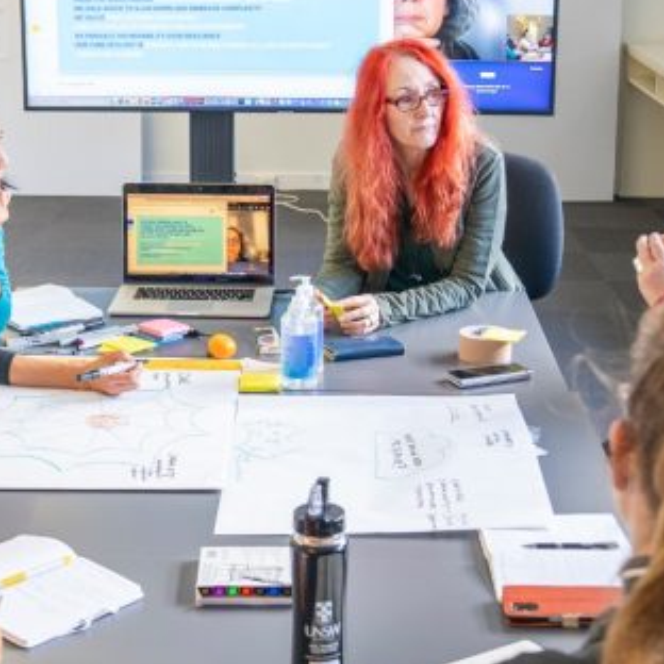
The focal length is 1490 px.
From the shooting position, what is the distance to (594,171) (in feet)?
23.6

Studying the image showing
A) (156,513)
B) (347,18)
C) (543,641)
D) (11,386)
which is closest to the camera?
(543,641)

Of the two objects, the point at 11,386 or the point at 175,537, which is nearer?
the point at 175,537

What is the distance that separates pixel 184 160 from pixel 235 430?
510 cm

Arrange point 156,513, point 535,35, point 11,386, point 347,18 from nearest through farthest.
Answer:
point 156,513 < point 11,386 < point 347,18 < point 535,35

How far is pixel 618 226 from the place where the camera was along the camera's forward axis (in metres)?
6.81

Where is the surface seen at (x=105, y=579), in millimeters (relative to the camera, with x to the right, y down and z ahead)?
(-285, 312, 1856)

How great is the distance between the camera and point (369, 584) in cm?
187

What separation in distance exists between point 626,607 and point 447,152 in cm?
215

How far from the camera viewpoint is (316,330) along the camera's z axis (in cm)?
261

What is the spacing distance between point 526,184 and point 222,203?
883mm

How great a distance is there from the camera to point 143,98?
3.62m

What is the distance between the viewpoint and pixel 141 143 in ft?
23.5

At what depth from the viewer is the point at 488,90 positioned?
4.50 meters

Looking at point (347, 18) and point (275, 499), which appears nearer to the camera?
point (275, 499)

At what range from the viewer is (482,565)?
1.93 m

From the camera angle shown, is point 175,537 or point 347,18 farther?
point 347,18

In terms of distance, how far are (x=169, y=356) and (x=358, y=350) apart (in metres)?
0.35

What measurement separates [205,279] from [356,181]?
38cm

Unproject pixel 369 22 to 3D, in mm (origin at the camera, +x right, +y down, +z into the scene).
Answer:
(87, -740, 3610)

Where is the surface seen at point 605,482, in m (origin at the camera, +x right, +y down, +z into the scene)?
(0.40, 0.22, 2.20)

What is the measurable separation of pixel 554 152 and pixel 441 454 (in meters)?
5.09

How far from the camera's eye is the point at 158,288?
3127mm
